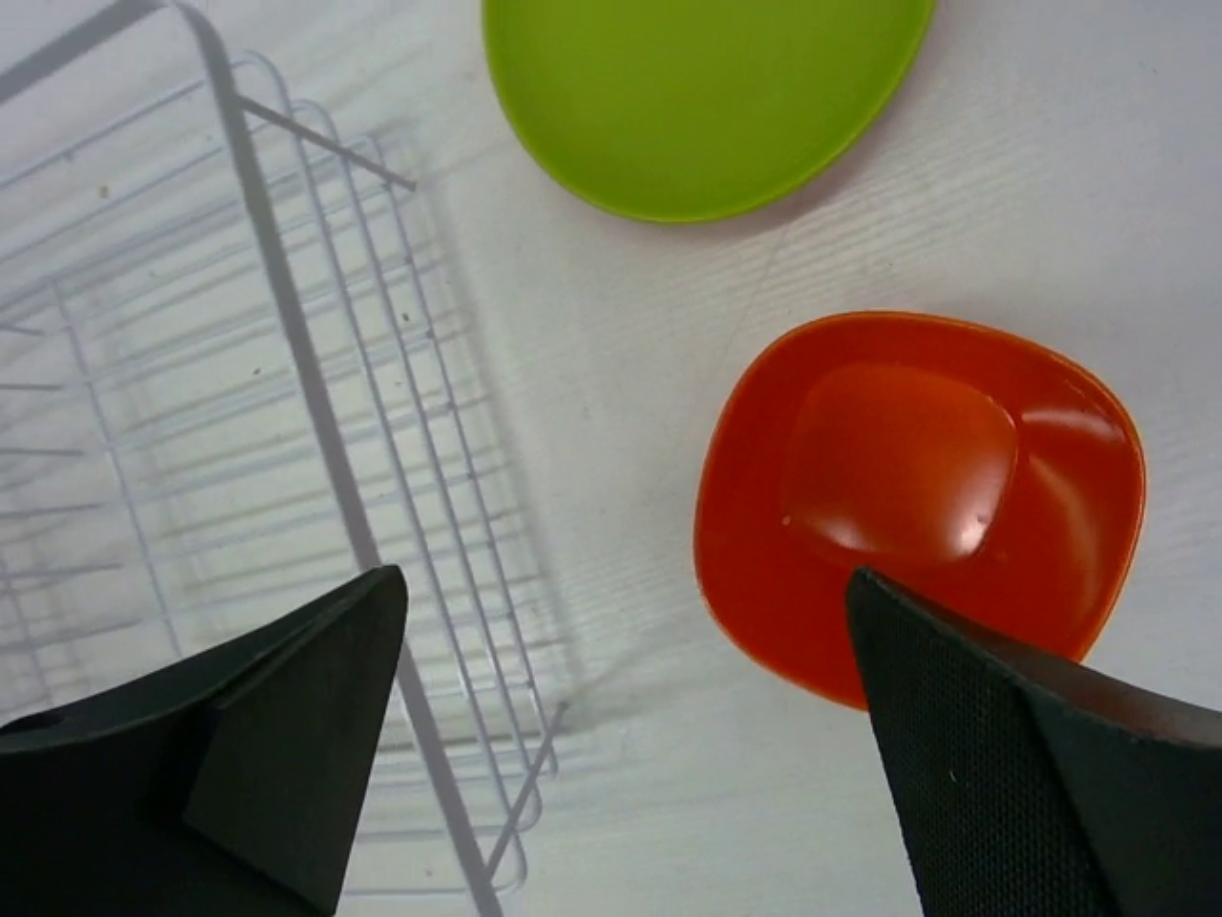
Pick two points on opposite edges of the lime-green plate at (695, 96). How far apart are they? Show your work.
Physical size ≈ 12.7 cm
Opposite edges: (505, 111), (881, 111)
Apparent size = 881 − 505 = 376 px
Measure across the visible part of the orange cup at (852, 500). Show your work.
Physical size ≈ 11.6 cm
Opposite edges: (703, 463), (1129, 570)
Apparent size = √((1129 − 703)² + (570 − 463)²) = 439 px
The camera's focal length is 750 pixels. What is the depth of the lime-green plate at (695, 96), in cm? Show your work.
Distance from the camera = focal length × physical size / apparent size = 750 × 12.7 / 376 = 25.3 cm
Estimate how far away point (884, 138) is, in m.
0.25
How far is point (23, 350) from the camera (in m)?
0.40
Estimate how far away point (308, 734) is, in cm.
10.6
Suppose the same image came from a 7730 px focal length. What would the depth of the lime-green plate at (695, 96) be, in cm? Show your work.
Distance from the camera = focal length × physical size / apparent size = 7730 × 12.7 / 376 = 261.1 cm
